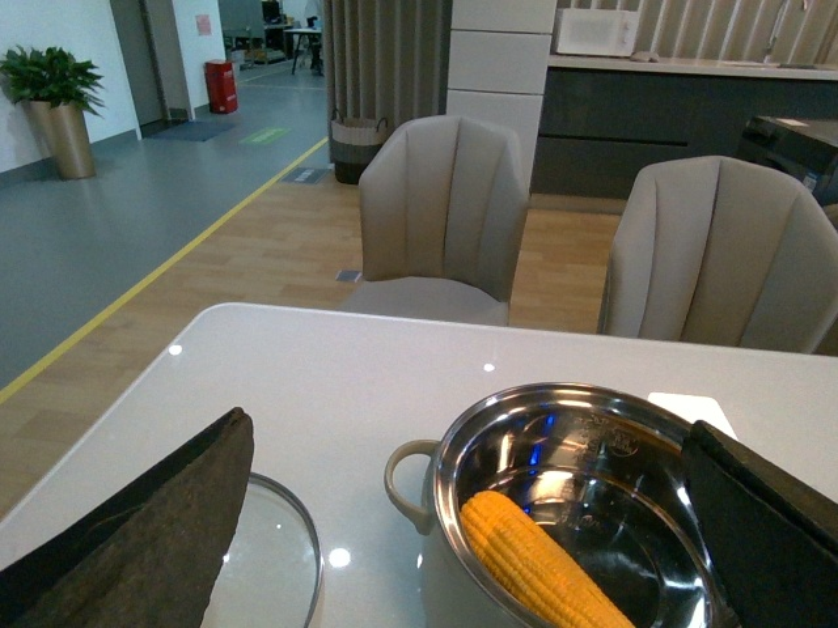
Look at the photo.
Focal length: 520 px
What lateral offset separates the pot @ <576, 420> from the gripper's fingertips?
A: 12.7 cm left B: 12.7 cm right
B
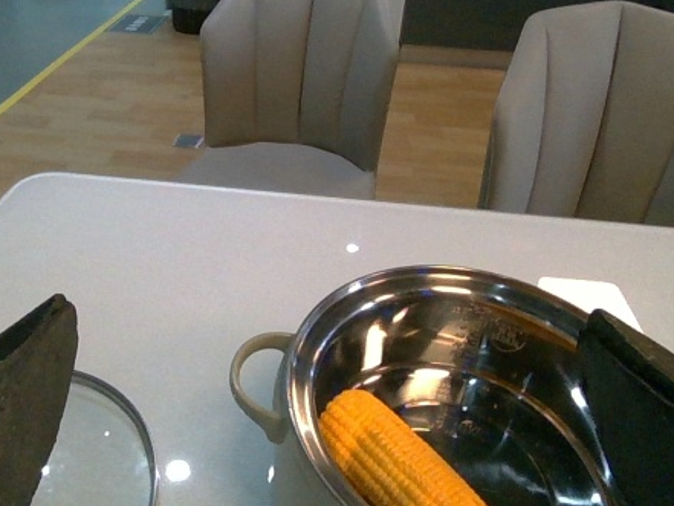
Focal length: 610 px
What lateral offset separates the corn @ <416, 477> from the gripper's fingertips?
A: 7.3 cm left B: 7.3 cm right
B
